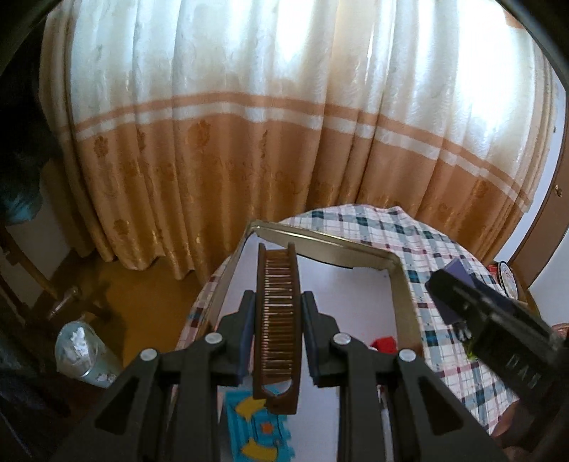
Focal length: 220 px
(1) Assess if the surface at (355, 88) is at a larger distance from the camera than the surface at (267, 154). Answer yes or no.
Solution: no
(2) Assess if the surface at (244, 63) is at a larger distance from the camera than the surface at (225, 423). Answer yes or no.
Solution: yes
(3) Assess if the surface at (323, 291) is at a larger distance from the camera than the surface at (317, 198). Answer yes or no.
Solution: no
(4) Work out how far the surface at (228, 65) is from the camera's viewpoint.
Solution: 41.8 centimeters
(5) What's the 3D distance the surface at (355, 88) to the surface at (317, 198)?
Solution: 31.8 centimeters
